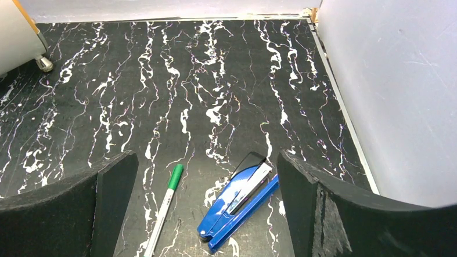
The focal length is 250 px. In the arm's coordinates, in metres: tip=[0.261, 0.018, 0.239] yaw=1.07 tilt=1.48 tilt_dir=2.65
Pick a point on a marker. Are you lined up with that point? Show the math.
Marker: pixel (177, 170)
Spot straight below the gripper: (213, 233)
Gap right in the image ≈ -0.054 m
Gap up in the image ≈ 0.095 m
Image right, in the arm's axes = (cos(yaw), sin(yaw)) = (cos(1.07), sin(1.07)) = (0.480, 0.877)
Image up, in the arm's axes = (-sin(yaw), cos(yaw)) = (-0.877, 0.480)
Move = gap right × image right + gap up × image up = -0.054 × (0.480, 0.877) + 0.095 × (-0.877, 0.480) = (-0.109, -0.002) m
New position = tip + move = (0.261, 0.018) + (-0.109, -0.002) = (0.152, 0.016) m
Distance to move = √((-0.109)² + (-0.002)²) = 0.109 m
Lined up (within 0.02 m)? 0.109 ≥ 0.02, so no
